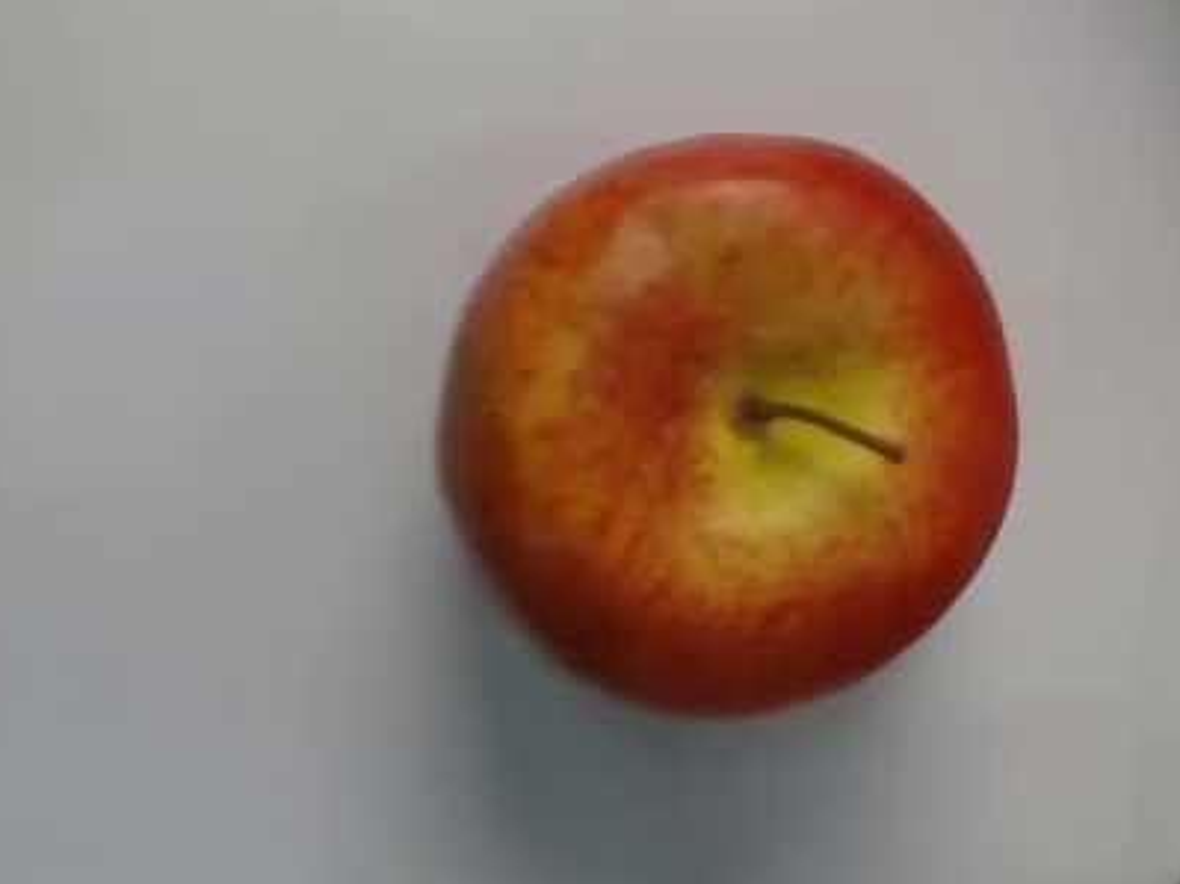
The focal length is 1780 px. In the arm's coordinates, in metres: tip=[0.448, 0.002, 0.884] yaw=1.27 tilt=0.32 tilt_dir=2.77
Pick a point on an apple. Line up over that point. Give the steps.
Apple: pixel (731, 409)
Going straight down, the gripper lands at: (633, 525)
Gap right in the picture ≈ 0.013 m
Gap up in the picture ≈ 0.012 m
Picture right, in the arm's axes = (cos(yaw), sin(yaw)) = (cos(1.27), sin(1.27)) = (0.296, 0.955)
Picture up, in the arm's axes = (-sin(yaw), cos(yaw)) = (-0.955, 0.296)
Move = gap right * picture right + gap up * picture up = 0.013 * (0.296, 0.955) + 0.012 * (-0.955, 0.296) = (-0.008, 0.016) m
Goal = tip + move = (0.448, 0.002) + (-0.008, 0.016) = (0.440, 0.018) m
Length of the move = sqrt((-0.008)^2 + 0.016^2) = 0.018 m
Already lined up (within 0.02 m)? 0.018 < 0.02, so yes
